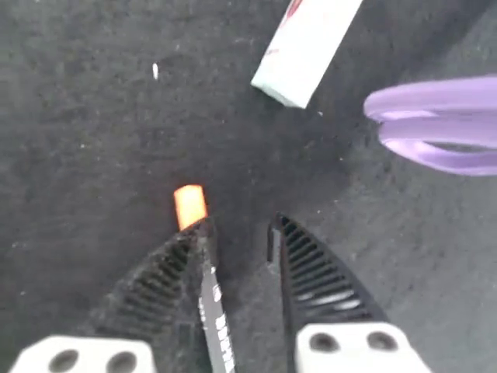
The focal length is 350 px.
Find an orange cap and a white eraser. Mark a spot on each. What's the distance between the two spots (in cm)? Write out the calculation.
Orange cap: at (189, 197), depth: about 12.4 cm
White eraser: at (309, 34), depth: about 10.9 cm
Gap in the image plane: about 6.4 cm
Depth gap = 12.4 - 10.9 = 1.5 cm
Total distance = sqrt(gap in the image plane^2 + depth gap^2) = sqrt(6.4^2 + 1.5^2) = 6.6 cm
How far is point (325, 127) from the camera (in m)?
0.139
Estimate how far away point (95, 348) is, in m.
0.074
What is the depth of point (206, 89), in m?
0.121
